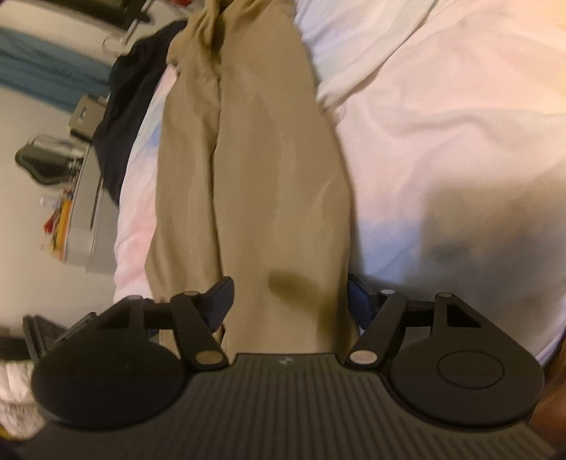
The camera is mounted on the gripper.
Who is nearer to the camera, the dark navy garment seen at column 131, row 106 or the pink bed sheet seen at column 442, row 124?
pink bed sheet
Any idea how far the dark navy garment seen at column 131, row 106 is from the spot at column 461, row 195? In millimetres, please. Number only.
725
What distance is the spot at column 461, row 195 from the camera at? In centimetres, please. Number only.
11.7
